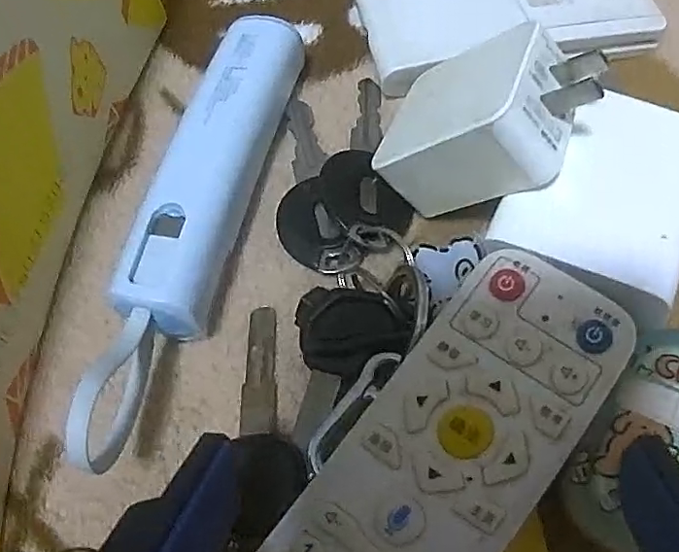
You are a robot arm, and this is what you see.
depth check: point (164, 107) vs point (118, 396), which is farther
The more distant is point (164, 107).
What's the camera depth reading for point (289, 33)?
That's 18.9 centimeters.
If I'm looking through this camera, how far away is point (177, 81)?
Roughly 21.7 centimeters from the viewpoint.
